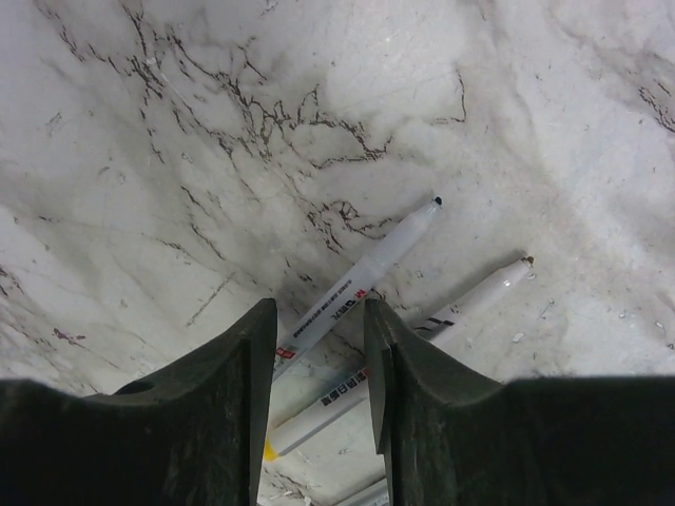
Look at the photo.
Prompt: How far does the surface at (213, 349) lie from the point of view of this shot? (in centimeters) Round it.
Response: 10cm

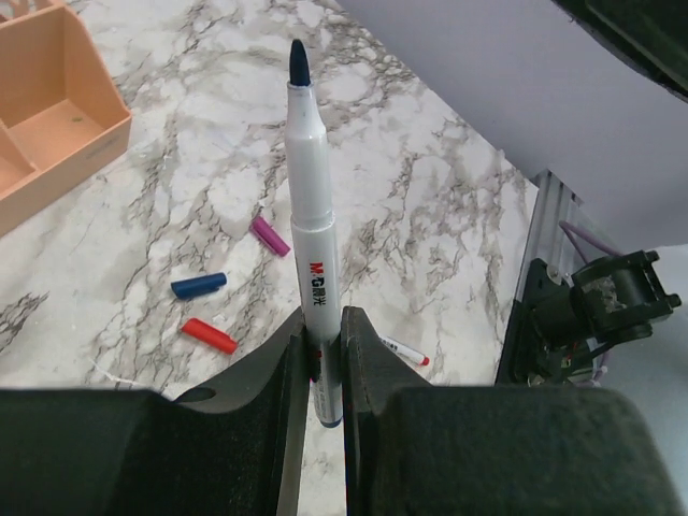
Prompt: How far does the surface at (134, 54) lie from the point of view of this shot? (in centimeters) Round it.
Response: 40cm

